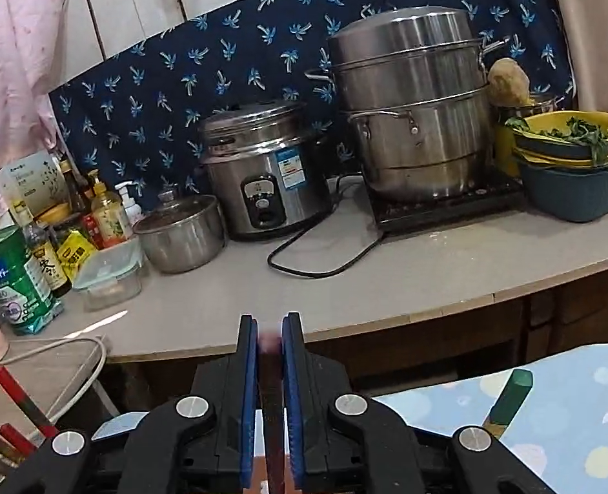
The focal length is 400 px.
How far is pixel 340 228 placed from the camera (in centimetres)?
78.2

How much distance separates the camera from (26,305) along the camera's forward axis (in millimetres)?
653

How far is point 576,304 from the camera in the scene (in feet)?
1.99

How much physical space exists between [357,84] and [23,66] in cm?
88.5

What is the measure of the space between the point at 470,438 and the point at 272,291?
0.57 meters

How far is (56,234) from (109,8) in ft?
2.31

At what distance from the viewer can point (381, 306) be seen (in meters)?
0.52

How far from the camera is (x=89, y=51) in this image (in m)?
1.00

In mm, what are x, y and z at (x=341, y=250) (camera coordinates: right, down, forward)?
(65, 6, 696)

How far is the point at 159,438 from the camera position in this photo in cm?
6.5

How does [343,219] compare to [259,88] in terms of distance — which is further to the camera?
[259,88]

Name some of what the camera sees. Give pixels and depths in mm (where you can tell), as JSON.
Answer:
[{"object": "thin dark chopstick", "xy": [275, 449]}, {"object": "green-tipped stick", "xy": [512, 397], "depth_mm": 106}]

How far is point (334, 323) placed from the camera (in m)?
0.51

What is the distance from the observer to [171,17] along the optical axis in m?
0.96

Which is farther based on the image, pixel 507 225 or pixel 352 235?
pixel 352 235

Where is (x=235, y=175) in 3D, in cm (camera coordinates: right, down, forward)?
(-13.3, -13.8, 76.0)

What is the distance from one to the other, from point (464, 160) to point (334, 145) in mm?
436

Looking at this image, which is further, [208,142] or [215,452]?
[208,142]
